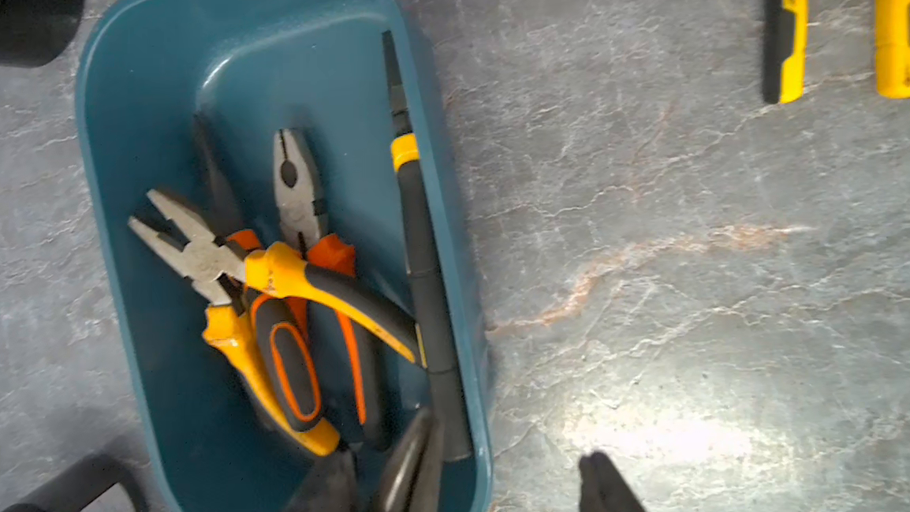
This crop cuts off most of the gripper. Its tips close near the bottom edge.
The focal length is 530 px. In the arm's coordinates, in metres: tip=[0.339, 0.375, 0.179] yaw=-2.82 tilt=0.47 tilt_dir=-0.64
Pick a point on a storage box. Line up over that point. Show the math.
Storage box: pixel (262, 5)
Where the gripper would land: (558, 271)
Error right in the picture ≈ -0.139 m
Error up in the picture ≈ 0.118 m
Picture right, in the arm's axes = (cos(yaw), sin(yaw)) = (cos(-2.82), sin(-2.82)) = (-0.949, -0.316)
Picture up, in the arm's axes = (-sin(yaw), cos(yaw)) = (0.316, -0.949)
Move = error right × picture right + error up × picture up = -0.139 × (-0.949, -0.316) + 0.118 × (0.316, -0.949) = (0.169, -0.068) m
Goal = tip + move = (0.339, 0.375) + (0.169, -0.068) = (0.508, 0.307) m
Distance to move = √(0.169² + (-0.068)²) = 0.182 m
Lined up before the move (within 0.02 m)? 0.182 ≥ 0.02, so no
